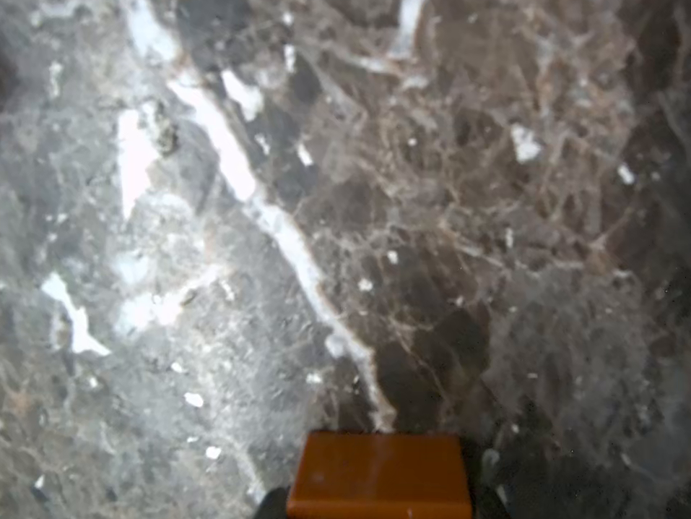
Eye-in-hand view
- distance camera to the brown-orange lego brick at (377, 487) (centimetres): 9
- depth to point (299, 499) (centimetres): 9
- point (513, 123) z distance from camera (centimetres): 8
- point (427, 61) range from camera (centimetres): 8
- measured depth of point (222, 105) (centimetres): 9
- range to point (187, 338) (centimetres): 10
